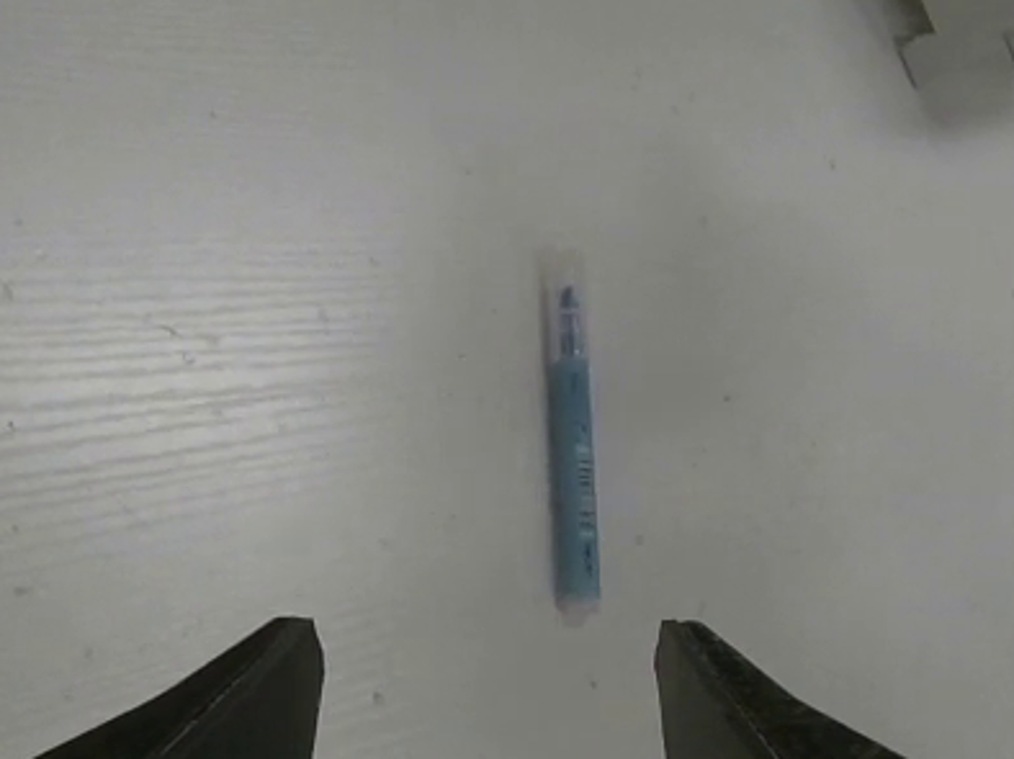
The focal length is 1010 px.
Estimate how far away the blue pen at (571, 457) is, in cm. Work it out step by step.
True span ≈ 12.1 cm
Opposite edges: (564, 253), (578, 615)
Apparent span = √((578 - 564)² + (615 - 253)²) = 362 px
Depth = focal length · true span / apparent span = 1010 · 12.1 / 362 = 33.8 cm
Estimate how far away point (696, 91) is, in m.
0.386
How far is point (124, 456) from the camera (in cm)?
25.2
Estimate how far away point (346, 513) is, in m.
0.279
